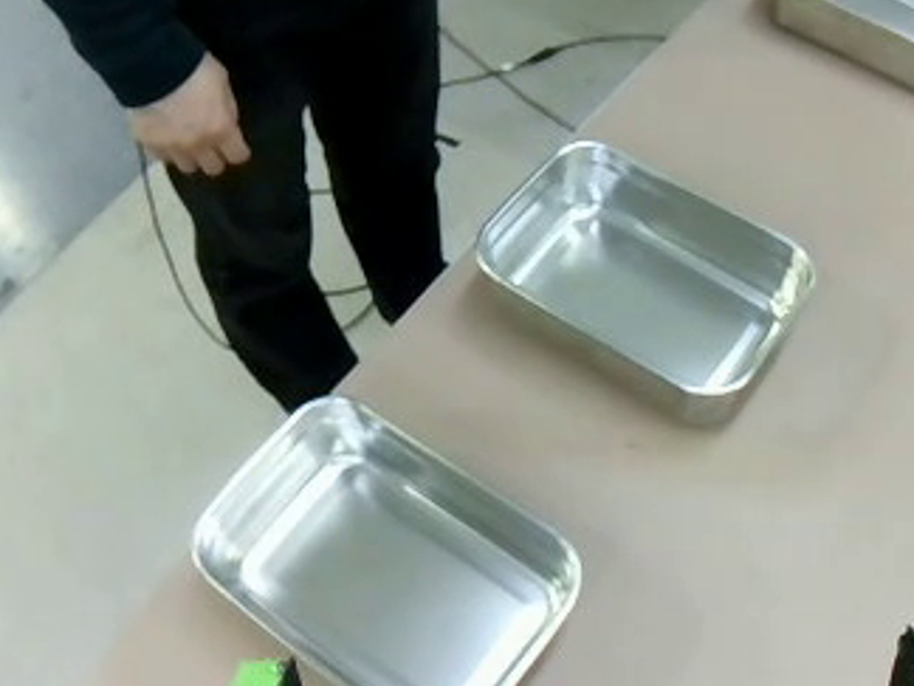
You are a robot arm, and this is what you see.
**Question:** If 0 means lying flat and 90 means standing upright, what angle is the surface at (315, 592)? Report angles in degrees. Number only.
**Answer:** 0

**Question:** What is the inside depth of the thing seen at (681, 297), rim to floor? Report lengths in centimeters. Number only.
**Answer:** 5.2

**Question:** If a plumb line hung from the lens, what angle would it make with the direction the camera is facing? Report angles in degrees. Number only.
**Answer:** 33

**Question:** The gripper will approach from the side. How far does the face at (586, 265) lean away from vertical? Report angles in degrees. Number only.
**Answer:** 87

